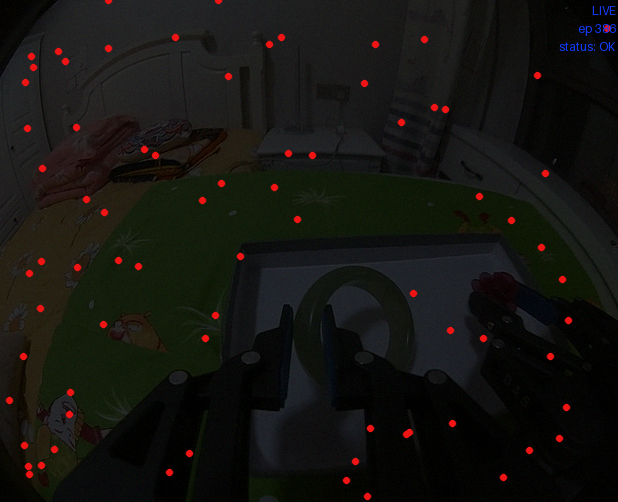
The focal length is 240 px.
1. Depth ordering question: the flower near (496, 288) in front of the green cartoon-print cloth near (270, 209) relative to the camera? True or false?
true
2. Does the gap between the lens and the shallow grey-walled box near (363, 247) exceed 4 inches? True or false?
true
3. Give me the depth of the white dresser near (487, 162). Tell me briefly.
Somewhere near 20.4 inches.
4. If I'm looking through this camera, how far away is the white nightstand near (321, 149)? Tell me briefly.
Estimated at 35.1 inches.
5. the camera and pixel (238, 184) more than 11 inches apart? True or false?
true
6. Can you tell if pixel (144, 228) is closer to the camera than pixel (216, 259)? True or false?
false
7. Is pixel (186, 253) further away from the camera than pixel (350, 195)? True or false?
false
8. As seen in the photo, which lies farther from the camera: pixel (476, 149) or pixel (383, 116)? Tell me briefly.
Pixel (383, 116) is further away.
